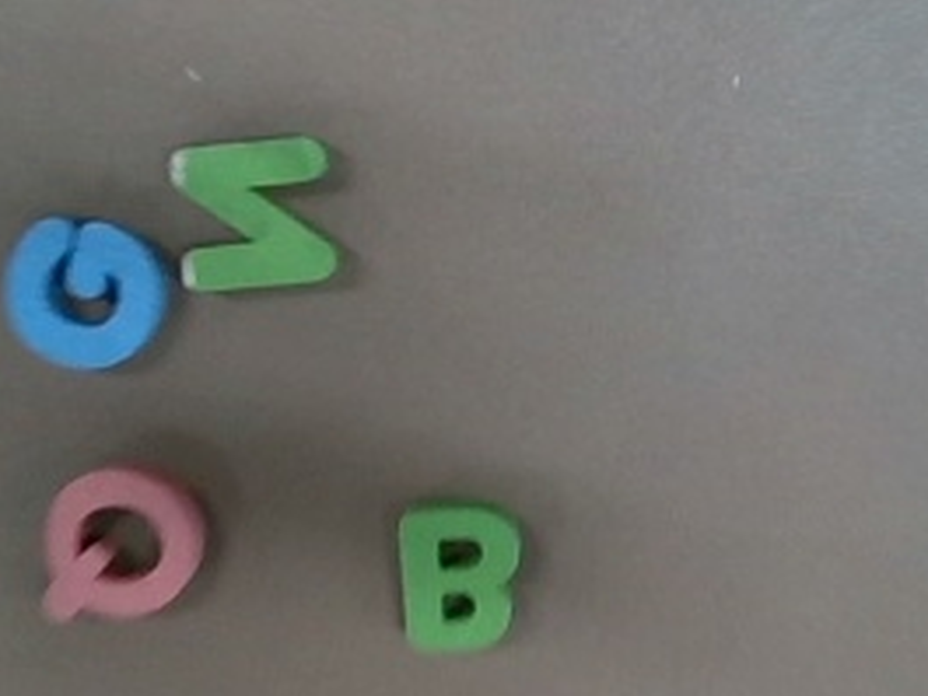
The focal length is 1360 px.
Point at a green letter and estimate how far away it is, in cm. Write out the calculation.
Location: (464, 543)
Opposite edges: (460, 505), (460, 652)
Size in the image = 652 - 505 = 147 px
True size ~ 3.2 cm
Distance from the camera = focal length * true size / size in the image = 1360 * 3.2 / 147 = 29.6 cm
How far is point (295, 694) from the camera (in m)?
0.300
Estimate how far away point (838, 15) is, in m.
0.271
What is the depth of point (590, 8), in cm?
27.3
